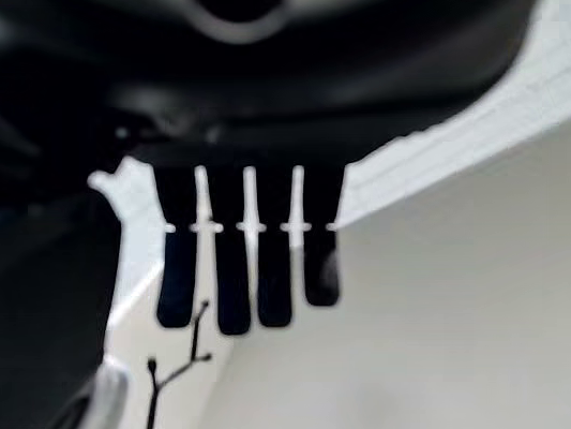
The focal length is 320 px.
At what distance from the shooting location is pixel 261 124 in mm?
64

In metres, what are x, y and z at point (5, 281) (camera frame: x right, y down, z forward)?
(-0.053, 0.013, 0.058)

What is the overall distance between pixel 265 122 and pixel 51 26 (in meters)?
0.035

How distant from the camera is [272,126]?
6.5cm

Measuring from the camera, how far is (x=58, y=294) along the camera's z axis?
0.225ft

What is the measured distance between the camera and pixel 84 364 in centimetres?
8.1

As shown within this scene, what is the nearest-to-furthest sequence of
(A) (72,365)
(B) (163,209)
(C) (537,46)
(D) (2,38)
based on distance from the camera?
(D) (2,38), (A) (72,365), (B) (163,209), (C) (537,46)

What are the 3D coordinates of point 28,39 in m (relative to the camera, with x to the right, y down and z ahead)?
(-0.038, -0.026, 0.048)

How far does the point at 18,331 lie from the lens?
62mm

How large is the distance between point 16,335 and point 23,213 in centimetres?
2.5

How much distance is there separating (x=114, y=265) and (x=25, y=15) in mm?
56

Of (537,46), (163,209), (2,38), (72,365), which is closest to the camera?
(2,38)

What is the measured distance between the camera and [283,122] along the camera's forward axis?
6.3 cm

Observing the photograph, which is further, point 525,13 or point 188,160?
point 188,160

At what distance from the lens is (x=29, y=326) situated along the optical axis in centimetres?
6.4

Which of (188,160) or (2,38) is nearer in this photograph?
(2,38)

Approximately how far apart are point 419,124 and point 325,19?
0.028 meters

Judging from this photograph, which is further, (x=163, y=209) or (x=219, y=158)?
(x=163, y=209)

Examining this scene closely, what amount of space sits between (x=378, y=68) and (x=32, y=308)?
8.0 centimetres

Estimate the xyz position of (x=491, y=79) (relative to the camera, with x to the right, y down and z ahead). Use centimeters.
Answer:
(3.4, -2.2, 5.8)

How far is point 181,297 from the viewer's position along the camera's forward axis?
0.109 m

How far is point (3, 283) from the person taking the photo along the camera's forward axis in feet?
0.189
